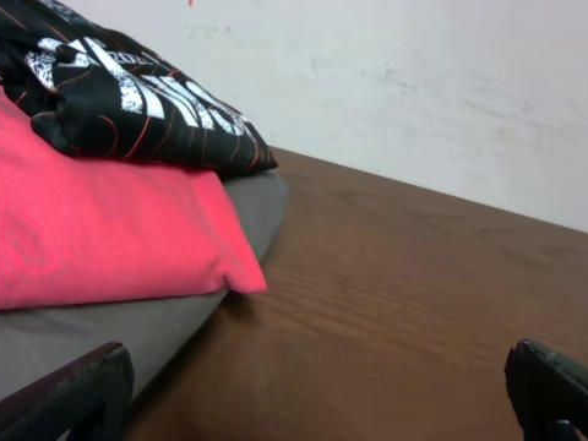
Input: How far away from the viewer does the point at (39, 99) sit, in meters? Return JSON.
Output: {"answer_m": 0.22}
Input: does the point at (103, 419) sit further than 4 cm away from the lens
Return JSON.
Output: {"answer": true}
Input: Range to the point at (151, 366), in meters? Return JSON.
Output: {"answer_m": 0.21}
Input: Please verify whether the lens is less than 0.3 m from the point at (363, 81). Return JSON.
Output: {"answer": false}
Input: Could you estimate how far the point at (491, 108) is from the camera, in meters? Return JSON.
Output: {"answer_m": 0.53}
